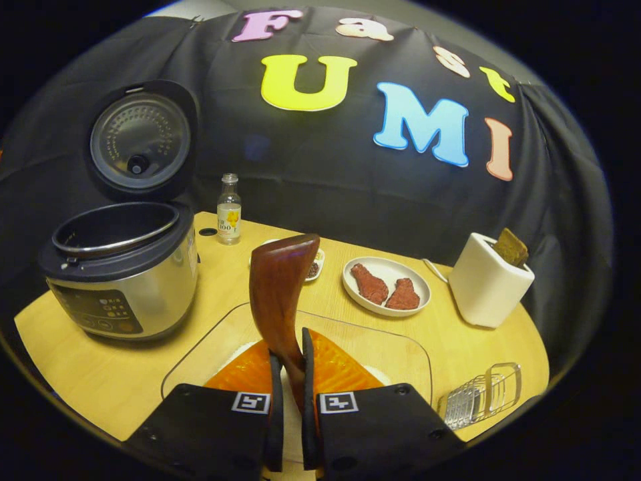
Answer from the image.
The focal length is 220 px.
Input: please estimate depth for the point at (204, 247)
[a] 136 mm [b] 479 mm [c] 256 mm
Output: [b] 479 mm
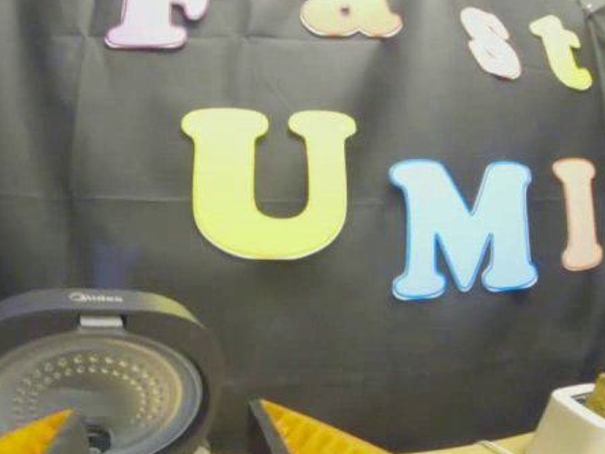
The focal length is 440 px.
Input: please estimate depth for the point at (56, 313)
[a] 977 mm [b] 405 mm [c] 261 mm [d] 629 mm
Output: [c] 261 mm
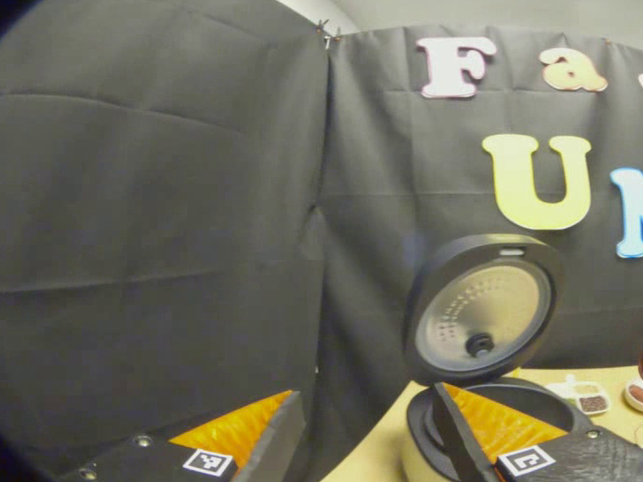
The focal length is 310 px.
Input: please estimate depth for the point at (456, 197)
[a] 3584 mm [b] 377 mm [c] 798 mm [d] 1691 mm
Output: [c] 798 mm
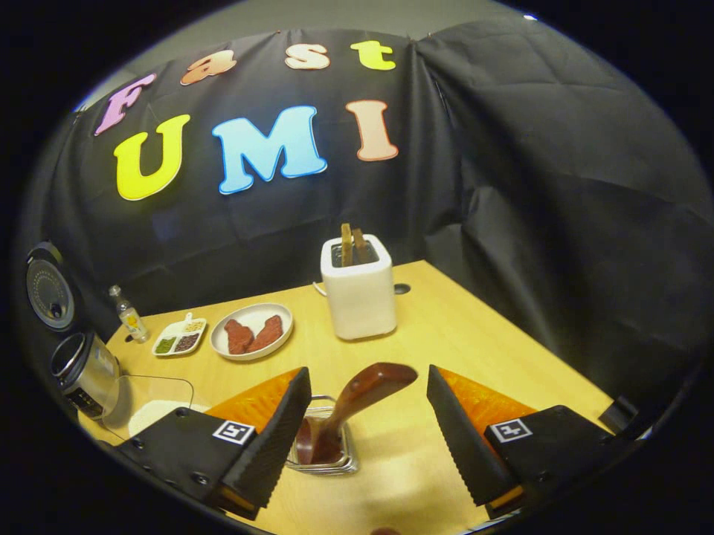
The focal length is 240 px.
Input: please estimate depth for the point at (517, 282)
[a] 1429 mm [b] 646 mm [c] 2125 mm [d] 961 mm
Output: [b] 646 mm
